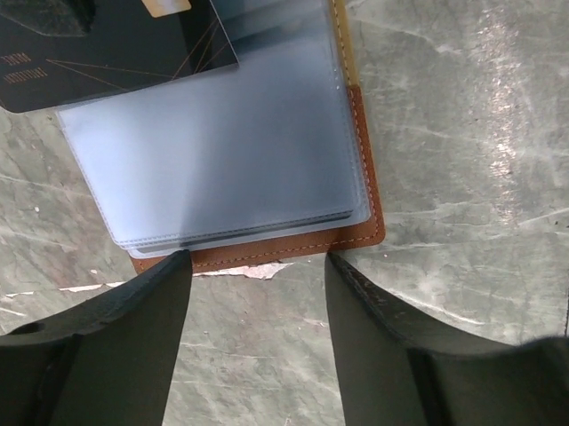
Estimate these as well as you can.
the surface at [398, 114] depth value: 0.123 m
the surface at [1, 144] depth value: 0.148 m
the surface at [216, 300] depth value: 0.172 m
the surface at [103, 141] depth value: 0.129 m
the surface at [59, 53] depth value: 0.105 m
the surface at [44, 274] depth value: 0.179 m
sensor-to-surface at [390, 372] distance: 0.068 m
